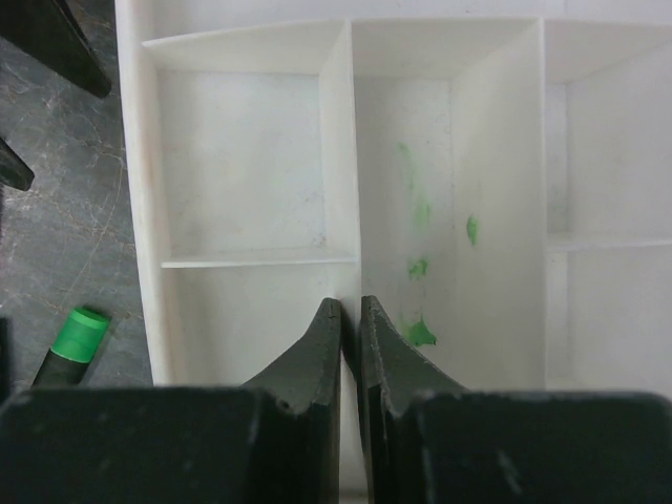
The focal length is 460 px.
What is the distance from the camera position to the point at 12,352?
0.33 m

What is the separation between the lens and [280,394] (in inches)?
2.90

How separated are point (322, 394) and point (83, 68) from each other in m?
0.25

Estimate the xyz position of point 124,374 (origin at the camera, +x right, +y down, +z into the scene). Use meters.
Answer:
(-0.159, 0.092, 0.348)

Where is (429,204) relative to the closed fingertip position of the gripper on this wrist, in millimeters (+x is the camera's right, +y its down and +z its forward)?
(29, -35, 16)

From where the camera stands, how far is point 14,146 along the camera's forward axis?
323mm

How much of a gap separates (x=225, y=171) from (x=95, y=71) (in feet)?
0.51

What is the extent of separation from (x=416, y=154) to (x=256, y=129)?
0.187 feet

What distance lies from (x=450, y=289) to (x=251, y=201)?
0.257 feet

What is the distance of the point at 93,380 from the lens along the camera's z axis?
1.130 ft

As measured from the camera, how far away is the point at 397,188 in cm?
16.3

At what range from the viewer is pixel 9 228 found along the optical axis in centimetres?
32.6

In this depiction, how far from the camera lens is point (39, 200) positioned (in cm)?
32.8

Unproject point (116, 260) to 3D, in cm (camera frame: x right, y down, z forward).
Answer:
(-16.1, 0.7, 34.1)

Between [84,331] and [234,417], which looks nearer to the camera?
[234,417]

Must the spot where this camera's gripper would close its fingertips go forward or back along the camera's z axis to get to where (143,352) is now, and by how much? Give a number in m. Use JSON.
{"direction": "forward", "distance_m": 0.201}

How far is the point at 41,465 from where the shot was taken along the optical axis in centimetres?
3.2

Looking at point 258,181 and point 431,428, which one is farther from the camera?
point 258,181

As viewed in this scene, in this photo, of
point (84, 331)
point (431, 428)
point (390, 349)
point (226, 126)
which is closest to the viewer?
point (431, 428)

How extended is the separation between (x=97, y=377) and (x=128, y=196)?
0.448 ft

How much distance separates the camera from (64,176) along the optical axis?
33.0 centimetres

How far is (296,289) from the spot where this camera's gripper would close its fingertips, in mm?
20

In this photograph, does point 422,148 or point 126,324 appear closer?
point 422,148

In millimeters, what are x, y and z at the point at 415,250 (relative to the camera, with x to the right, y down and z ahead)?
(29, -1, 164)

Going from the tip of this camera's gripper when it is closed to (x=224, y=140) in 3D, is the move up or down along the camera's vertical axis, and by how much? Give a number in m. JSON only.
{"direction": "up", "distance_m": 0.054}

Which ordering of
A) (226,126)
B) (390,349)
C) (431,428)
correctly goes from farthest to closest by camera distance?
(226,126) → (390,349) → (431,428)
